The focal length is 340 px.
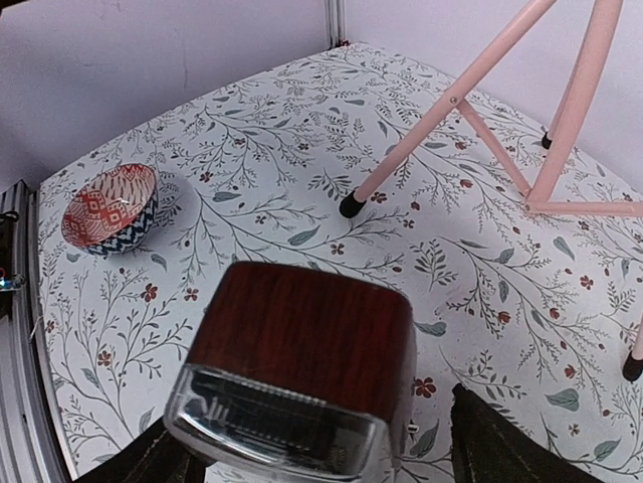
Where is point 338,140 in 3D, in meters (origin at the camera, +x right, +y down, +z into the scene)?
(0.020, -0.126, 0.424)

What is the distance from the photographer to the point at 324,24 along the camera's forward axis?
679 mm

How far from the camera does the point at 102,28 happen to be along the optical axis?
0.412m

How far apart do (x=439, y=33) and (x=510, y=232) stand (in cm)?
40.9

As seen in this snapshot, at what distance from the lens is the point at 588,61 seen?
6.62 inches

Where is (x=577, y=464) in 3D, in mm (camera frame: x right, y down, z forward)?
(192, 169, 169)

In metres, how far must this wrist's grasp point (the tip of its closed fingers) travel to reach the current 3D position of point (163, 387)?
0.204

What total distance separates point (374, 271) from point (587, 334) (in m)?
0.209

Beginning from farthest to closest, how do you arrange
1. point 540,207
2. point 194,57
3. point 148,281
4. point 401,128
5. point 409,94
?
point 194,57, point 409,94, point 401,128, point 148,281, point 540,207

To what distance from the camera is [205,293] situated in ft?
0.960

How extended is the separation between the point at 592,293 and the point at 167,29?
2.368ft

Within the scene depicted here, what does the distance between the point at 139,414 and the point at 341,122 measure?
1.360ft

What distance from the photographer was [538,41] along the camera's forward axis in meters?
0.375

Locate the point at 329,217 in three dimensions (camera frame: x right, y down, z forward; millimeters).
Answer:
(6, -21, 340)

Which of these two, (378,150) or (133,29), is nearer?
(378,150)

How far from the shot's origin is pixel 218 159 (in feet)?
1.369

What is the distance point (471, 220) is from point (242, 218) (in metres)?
0.235

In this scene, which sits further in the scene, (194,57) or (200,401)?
(194,57)

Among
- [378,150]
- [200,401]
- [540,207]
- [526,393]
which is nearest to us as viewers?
[200,401]

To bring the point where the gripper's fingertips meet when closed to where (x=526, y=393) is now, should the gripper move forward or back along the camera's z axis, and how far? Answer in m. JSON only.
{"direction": "forward", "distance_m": 0.120}

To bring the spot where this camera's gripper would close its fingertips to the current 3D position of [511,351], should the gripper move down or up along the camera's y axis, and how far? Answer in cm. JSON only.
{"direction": "down", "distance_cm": 3.8}

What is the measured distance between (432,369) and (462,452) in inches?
6.82

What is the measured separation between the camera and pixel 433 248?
308 millimetres

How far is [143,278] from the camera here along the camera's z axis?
30.6cm

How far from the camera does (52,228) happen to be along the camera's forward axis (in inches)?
14.33

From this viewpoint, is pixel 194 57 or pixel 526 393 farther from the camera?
pixel 194 57

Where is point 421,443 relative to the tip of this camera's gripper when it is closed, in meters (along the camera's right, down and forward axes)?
(0.067, 0.089, 0.109)
